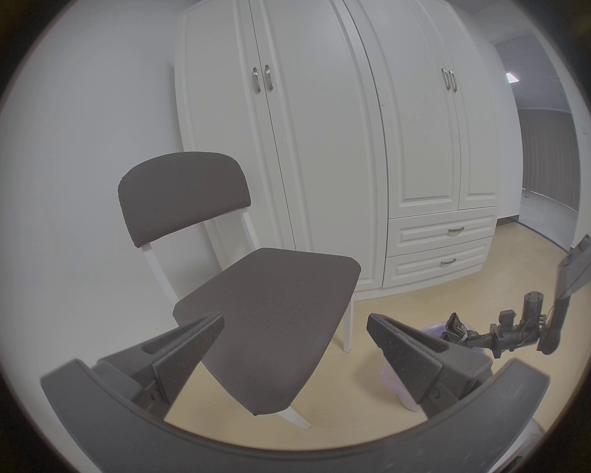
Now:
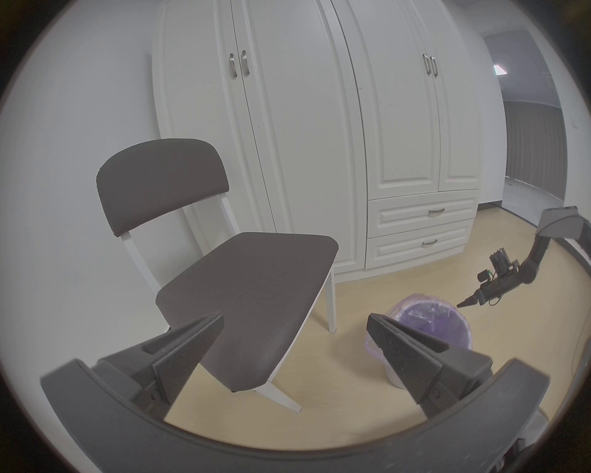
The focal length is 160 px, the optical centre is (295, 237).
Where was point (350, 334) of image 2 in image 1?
[365, 354]
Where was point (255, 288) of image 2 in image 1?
[278, 310]
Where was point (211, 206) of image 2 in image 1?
[231, 220]
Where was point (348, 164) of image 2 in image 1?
[369, 182]
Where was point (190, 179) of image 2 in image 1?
[214, 193]
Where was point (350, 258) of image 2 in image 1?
[368, 277]
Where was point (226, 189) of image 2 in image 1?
[248, 204]
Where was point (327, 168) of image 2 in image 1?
[348, 187]
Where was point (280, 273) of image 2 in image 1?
[303, 295]
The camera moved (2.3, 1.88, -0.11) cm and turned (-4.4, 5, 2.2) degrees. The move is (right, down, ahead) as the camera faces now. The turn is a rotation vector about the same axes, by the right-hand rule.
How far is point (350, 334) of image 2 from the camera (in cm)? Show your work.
Same point in image 1: (365, 354)
Lens distortion: too large to triangulate
Depth: about 57.1 cm
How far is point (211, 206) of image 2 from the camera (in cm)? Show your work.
Same point in image 1: (231, 220)
Lens distortion: too large to triangulate
Depth: about 62.0 cm
